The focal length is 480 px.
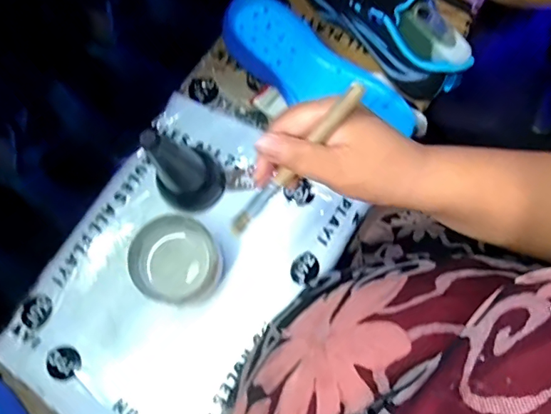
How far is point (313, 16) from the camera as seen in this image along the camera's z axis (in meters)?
0.583

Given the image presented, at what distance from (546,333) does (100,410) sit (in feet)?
1.344

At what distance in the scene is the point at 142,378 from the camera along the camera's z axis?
480 millimetres

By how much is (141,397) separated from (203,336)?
0.081 metres

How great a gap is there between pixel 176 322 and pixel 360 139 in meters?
0.281

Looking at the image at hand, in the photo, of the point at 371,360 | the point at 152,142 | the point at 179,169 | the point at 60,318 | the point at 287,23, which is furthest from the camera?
the point at 287,23

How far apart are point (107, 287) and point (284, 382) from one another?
0.244 meters

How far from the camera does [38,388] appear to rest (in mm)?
479

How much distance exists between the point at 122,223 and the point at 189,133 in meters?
0.121

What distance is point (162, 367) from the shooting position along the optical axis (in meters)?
0.483

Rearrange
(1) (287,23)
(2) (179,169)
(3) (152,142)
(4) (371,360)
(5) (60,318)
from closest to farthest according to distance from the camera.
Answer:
(4) (371,360)
(3) (152,142)
(2) (179,169)
(5) (60,318)
(1) (287,23)

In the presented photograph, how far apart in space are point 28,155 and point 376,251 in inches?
16.43

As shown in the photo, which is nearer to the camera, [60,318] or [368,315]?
[368,315]

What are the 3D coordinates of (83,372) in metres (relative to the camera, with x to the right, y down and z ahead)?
(-0.187, 0.161, 0.481)

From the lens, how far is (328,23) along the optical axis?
58.0cm

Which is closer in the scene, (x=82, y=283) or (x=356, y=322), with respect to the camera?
(x=356, y=322)

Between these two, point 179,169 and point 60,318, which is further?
point 60,318

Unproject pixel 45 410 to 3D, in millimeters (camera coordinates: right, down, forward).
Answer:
(-220, 195, 476)

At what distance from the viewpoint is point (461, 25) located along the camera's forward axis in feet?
1.951

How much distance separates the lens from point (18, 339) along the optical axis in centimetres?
49.0

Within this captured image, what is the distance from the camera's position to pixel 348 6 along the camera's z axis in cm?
52.9

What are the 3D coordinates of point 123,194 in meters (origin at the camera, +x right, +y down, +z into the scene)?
(-0.162, -0.013, 0.525)

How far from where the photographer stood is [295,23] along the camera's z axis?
548 millimetres
